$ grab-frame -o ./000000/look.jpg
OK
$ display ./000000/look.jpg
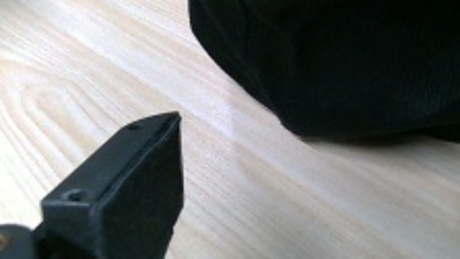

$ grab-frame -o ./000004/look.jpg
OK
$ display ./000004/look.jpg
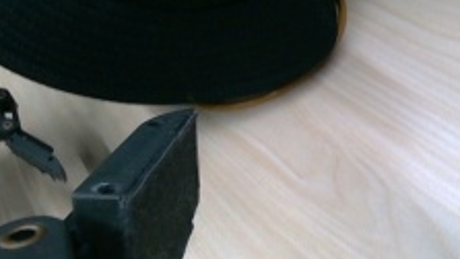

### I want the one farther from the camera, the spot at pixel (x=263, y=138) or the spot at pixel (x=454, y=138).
spot at pixel (x=263, y=138)

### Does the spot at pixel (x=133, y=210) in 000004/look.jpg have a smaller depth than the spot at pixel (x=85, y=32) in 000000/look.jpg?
Yes

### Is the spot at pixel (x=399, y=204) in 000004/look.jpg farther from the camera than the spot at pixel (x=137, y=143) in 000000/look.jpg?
Yes

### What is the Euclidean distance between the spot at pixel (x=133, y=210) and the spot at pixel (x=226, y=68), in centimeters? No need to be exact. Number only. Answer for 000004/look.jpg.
23

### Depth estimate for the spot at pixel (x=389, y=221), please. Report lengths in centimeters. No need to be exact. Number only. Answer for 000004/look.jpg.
23

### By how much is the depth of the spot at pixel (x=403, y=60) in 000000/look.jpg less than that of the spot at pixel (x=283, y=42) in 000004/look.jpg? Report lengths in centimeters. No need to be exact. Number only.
15

